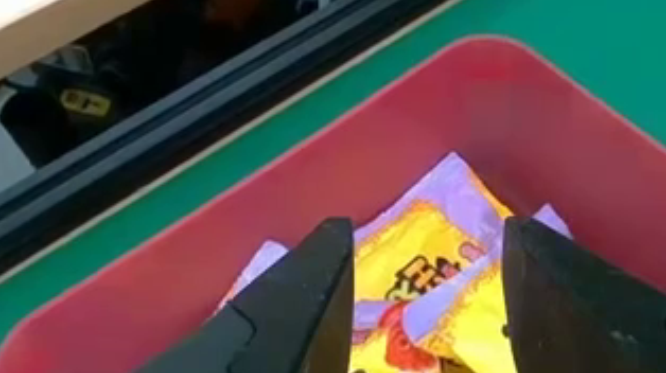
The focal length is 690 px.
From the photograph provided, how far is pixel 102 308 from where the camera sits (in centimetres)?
19.3

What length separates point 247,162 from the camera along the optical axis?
0.292m

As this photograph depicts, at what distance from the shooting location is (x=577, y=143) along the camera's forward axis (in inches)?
8.56

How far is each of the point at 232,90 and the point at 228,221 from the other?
10.1 cm

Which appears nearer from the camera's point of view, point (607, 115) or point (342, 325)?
point (342, 325)

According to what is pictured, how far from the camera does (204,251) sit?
0.676 feet

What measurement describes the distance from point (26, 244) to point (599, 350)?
24.4 cm

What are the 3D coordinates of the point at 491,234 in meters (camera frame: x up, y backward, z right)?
(-0.016, -0.235, 0.054)

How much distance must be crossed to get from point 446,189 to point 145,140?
0.401 ft

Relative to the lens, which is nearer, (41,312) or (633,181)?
(41,312)

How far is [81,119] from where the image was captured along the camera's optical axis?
78.1 cm

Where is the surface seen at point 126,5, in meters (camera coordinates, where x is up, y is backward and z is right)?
(0.093, -0.347, -0.106)

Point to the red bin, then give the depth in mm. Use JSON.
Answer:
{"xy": [654, 185], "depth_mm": 202}

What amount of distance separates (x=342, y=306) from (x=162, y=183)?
214 mm

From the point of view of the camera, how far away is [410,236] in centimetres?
24.3

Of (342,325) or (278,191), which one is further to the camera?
(278,191)

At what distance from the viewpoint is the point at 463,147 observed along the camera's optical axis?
0.255m

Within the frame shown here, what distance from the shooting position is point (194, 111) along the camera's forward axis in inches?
11.21
